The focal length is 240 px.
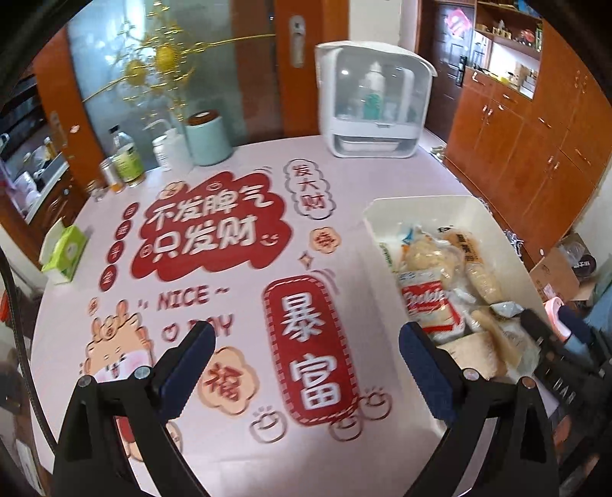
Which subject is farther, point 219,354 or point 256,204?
point 256,204

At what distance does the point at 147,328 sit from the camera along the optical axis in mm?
296

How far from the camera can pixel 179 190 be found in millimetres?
496

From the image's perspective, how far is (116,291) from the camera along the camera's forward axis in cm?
33.3

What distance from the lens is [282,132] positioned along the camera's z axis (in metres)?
0.65

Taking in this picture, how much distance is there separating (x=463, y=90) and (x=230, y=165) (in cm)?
206.7

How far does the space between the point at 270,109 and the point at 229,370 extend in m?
0.66

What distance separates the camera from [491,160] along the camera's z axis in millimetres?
1282

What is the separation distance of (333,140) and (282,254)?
1.045ft

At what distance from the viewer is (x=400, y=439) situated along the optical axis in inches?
8.07

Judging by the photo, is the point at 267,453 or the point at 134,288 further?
the point at 134,288

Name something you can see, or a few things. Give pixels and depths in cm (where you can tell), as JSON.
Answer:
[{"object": "cream bin", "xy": [420, 201], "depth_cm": 32.8}, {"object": "printed tablecloth", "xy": [214, 229], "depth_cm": 41.3}, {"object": "teal canister", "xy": [208, 138], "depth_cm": 49.1}, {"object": "green tissue box", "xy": [64, 244]}]

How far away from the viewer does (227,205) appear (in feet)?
1.48

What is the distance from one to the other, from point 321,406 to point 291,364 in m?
0.07

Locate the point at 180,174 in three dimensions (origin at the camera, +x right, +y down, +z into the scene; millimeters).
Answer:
(-333, -226, 541)

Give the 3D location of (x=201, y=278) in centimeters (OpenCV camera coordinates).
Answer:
(-16.5, 3.1, 35.0)

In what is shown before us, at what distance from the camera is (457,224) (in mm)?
377

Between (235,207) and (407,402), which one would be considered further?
(235,207)
